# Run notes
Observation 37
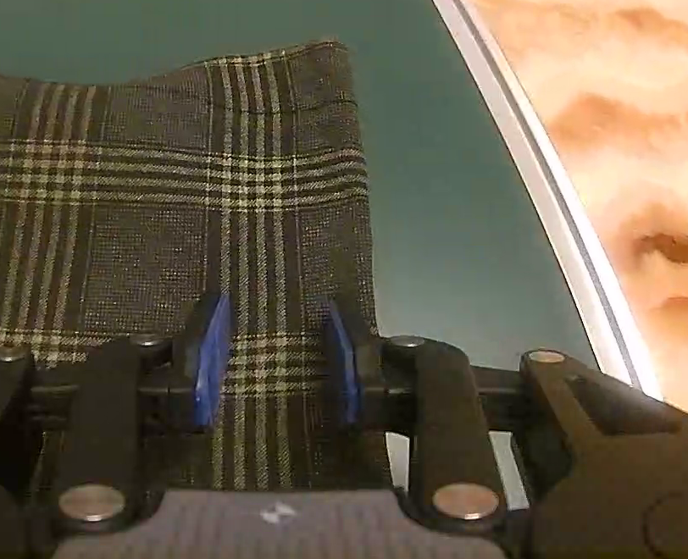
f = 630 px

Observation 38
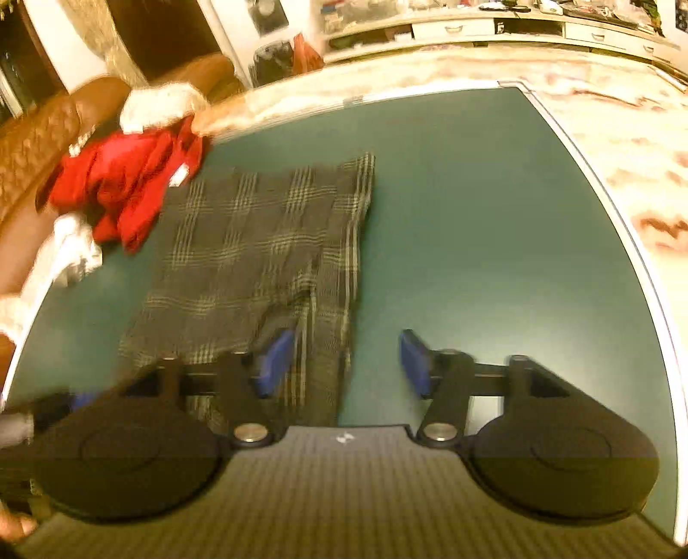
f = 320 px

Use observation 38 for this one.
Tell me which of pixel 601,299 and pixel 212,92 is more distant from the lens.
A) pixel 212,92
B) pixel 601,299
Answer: A) pixel 212,92
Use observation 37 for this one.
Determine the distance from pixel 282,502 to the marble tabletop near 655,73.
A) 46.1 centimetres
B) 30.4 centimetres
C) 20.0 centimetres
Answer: B) 30.4 centimetres
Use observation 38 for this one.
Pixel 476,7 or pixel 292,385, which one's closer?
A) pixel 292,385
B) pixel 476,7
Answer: A) pixel 292,385
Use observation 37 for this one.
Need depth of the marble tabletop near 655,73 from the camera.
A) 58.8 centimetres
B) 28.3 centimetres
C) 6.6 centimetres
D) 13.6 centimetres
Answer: B) 28.3 centimetres
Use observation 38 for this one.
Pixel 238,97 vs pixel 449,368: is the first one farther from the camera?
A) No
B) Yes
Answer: B) Yes
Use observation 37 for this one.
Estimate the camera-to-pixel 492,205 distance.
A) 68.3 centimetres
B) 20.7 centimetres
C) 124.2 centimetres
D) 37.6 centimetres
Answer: B) 20.7 centimetres
